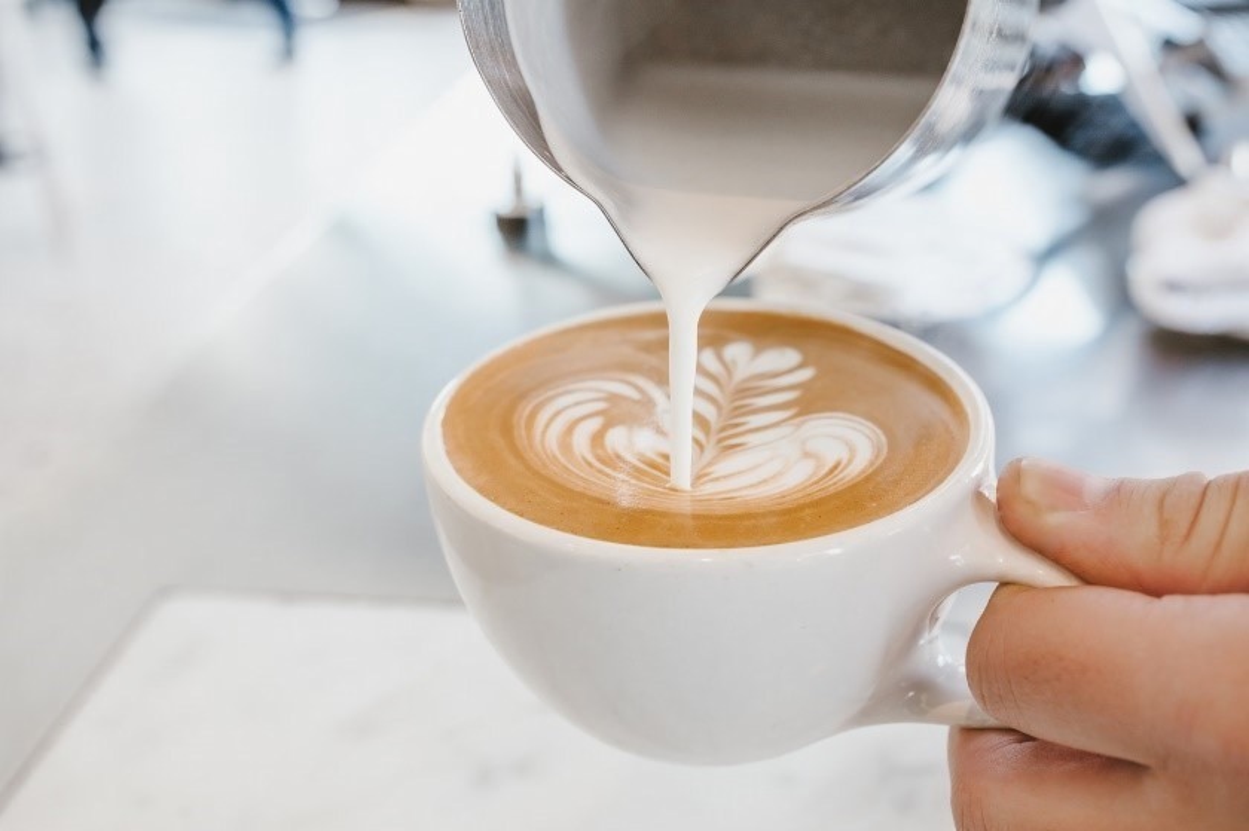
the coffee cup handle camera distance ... 35.3 cm
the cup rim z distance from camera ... 31.7 cm
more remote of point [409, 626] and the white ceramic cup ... point [409, 626]
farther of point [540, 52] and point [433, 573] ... point [433, 573]
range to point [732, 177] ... 40.9 cm
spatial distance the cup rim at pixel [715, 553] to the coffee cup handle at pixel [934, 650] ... 6.0 cm
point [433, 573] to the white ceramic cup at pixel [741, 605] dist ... 15.8 cm
